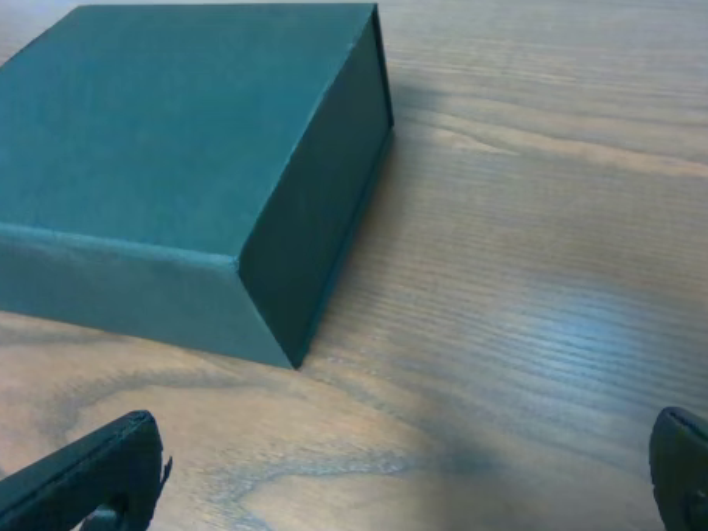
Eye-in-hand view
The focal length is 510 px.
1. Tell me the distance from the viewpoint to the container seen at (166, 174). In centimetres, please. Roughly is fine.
21 cm.
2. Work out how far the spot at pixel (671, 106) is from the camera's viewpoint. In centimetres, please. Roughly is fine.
30 cm.
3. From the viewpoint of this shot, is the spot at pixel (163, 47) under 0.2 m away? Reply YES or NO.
NO.
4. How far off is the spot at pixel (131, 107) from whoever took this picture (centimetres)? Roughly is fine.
25 cm.
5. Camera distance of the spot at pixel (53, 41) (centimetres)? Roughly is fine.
30 cm.
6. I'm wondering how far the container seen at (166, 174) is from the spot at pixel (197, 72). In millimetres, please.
74 mm.
